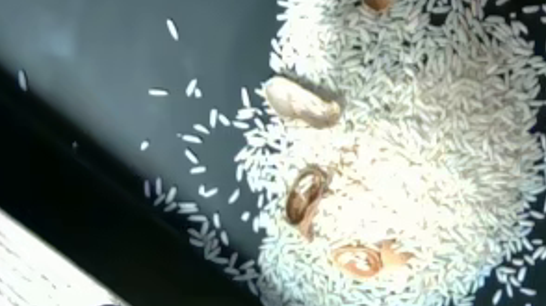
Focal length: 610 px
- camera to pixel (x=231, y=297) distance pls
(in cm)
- 23.1 cm.
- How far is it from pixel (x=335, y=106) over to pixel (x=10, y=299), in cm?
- 14.5 cm.
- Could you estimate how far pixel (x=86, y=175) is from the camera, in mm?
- 221 mm.
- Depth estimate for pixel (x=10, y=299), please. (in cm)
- 24.3 cm.
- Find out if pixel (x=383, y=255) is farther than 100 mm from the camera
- Yep.
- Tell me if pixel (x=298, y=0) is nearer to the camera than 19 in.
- Yep.
